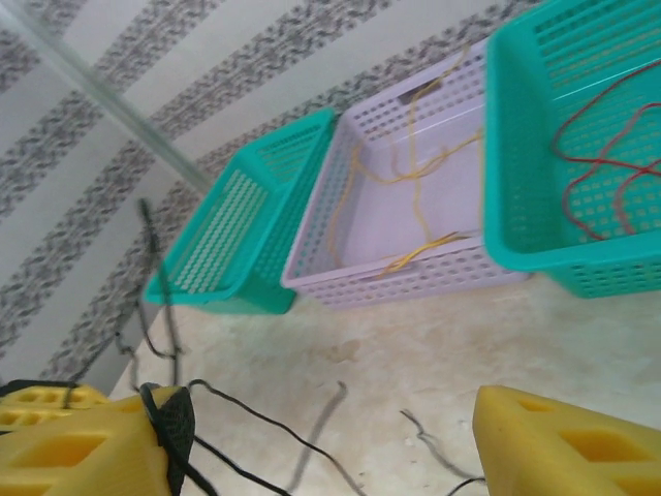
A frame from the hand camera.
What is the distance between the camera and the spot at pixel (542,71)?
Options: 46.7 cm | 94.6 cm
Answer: 46.7 cm
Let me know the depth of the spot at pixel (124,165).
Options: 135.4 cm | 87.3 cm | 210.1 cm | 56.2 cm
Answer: 87.3 cm
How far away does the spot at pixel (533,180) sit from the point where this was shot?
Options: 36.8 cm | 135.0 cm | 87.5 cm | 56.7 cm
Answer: 36.8 cm
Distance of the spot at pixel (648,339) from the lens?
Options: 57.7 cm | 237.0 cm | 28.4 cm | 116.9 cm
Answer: 28.4 cm
